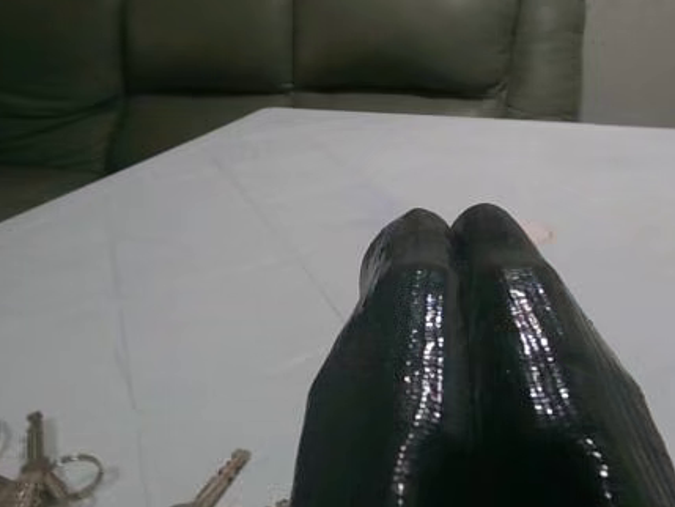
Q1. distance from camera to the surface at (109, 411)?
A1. around 285 millimeters

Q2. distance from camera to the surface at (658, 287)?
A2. around 378 millimeters

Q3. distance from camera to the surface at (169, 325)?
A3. around 353 millimeters

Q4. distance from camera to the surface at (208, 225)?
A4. around 487 millimeters

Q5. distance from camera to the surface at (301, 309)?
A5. around 364 millimeters

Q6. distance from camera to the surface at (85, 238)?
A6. around 470 millimeters

